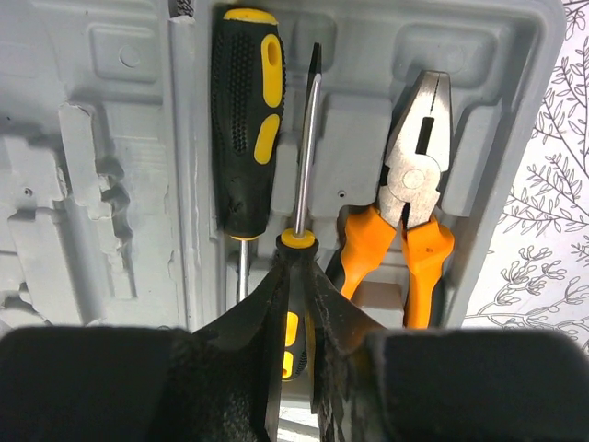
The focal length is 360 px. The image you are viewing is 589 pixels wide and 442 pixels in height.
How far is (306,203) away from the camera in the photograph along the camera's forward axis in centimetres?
14.0

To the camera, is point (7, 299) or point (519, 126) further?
point (7, 299)

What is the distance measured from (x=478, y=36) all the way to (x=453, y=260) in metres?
0.090

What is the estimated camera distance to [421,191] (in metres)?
0.144

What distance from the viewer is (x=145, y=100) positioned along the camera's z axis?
0.144m

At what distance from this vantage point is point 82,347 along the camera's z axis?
0.033 meters

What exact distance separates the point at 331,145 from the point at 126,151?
8.9 centimetres

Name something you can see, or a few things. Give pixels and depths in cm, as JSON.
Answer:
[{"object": "orange-handled pliers", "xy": [411, 184], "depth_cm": 14.2}, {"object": "held screwdriver", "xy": [306, 147], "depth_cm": 13.1}, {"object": "seated screwdriver", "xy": [245, 120], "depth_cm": 12.7}]

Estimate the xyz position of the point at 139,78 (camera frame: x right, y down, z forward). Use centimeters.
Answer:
(-6.2, -5.8, 14.1)

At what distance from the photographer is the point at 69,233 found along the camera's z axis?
16.6 cm

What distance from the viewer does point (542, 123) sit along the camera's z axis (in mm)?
153

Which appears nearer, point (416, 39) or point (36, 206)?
point (416, 39)

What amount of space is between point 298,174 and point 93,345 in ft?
0.358

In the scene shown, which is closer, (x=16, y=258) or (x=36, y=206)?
(x=36, y=206)

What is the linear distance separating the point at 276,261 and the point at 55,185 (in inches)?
3.97

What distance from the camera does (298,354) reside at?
0.547ft

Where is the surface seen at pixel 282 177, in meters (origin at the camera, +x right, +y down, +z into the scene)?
(-0.006, -0.019, 0.147)

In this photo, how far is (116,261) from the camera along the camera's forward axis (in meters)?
0.177
